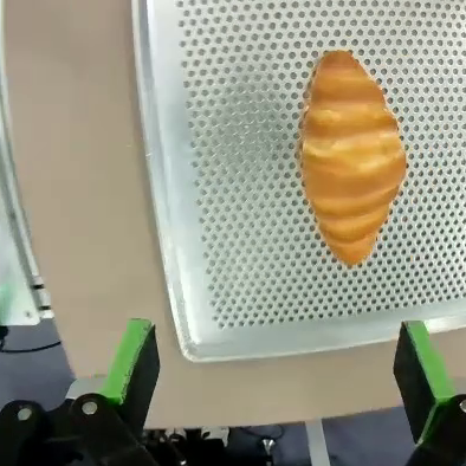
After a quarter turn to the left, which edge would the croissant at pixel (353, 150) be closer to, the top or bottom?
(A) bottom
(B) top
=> (B) top
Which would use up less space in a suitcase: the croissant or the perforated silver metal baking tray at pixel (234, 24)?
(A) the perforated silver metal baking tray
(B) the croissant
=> (B) the croissant
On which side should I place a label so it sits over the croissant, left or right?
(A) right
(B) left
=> (A) right
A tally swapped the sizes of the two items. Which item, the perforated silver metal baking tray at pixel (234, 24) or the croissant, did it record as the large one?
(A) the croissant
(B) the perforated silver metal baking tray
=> (A) the croissant
